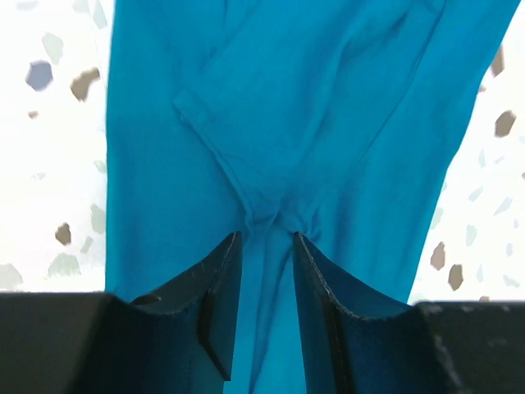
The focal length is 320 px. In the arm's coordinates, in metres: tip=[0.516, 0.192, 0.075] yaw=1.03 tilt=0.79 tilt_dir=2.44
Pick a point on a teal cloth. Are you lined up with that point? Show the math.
Teal cloth: at (271, 119)
Spot straight below the gripper: (254, 224)
Offset right in the image ≈ 0.010 m
Offset up in the image ≈ 0.062 m
Image right, in the arm's axes = (cos(yaw), sin(yaw)) = (cos(1.03), sin(1.03)) = (0.515, 0.857)
Image up, in the arm's axes = (-sin(yaw), cos(yaw)) = (-0.857, 0.515)
Move = offset right × image right + offset up × image up = 0.010 × (0.515, 0.857) + 0.062 × (-0.857, 0.515) = (-0.048, 0.041) m
Goal = tip + move = (0.516, 0.192) + (-0.048, 0.041) = (0.468, 0.233) m
Distance to move = √((-0.048)² + 0.041²) = 0.063 m
Lined up (within 0.02 m)? 0.063 ≥ 0.02, so no
